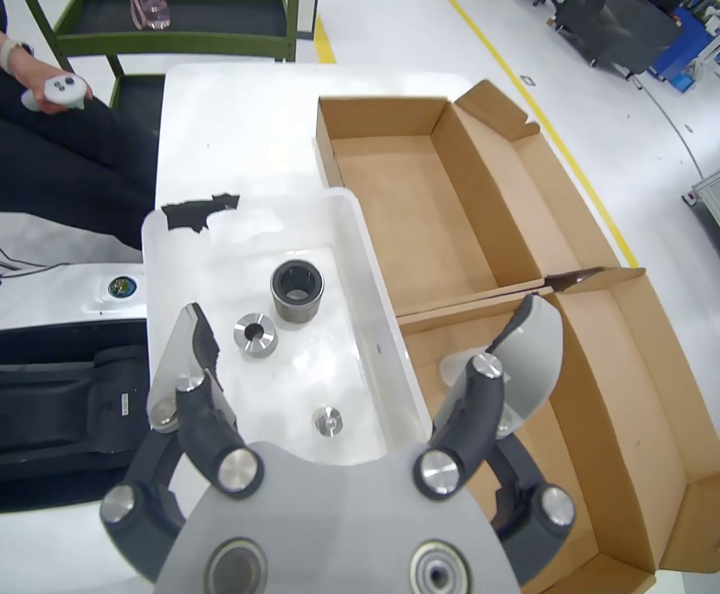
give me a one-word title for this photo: workbench
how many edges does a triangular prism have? nine edges
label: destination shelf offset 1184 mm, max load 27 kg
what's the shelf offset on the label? the shelf offset is 1184 mm.
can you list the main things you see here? there's a gripper, a white bin with some metal parts, cardboard boxes, a green cart and a person holding a white controller.
How far does the small silver nut at pixel (330, 419) lie from the point of view of this shot in meters? It's 0.241 m away.
From this vantage point, how far off is the spot at (170, 401) in meters? Its depth is about 0.082 m.
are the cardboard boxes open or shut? they're both open, with their lids folded back.
